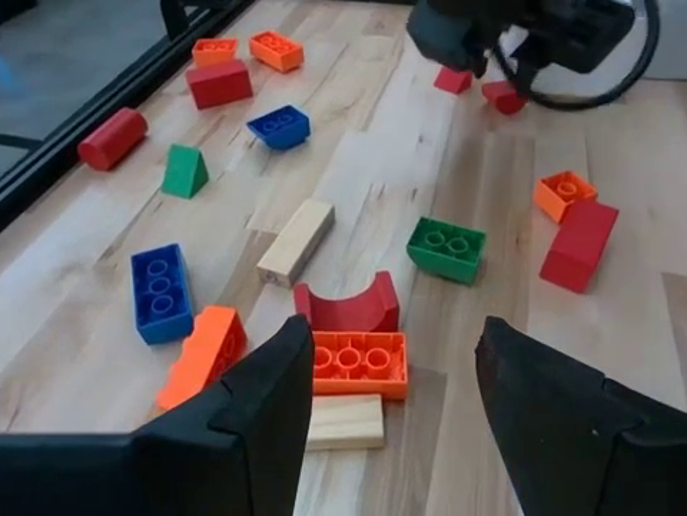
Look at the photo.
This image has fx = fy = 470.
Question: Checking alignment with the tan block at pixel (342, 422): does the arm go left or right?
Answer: left

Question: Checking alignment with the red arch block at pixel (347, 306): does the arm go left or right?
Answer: left

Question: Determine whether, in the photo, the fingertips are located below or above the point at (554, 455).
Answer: Above.

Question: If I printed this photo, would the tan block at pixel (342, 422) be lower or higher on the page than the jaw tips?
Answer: Lower.

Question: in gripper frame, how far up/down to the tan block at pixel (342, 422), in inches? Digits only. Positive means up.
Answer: -4.1

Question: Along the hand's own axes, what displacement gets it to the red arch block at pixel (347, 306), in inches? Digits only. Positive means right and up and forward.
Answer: (-0.5, -2.8, 6.8)

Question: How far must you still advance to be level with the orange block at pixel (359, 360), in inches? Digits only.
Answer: 4.9

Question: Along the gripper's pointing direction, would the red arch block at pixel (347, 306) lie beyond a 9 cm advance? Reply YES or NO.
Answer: YES.

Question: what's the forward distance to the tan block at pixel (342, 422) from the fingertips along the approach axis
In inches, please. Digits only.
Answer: 3.9

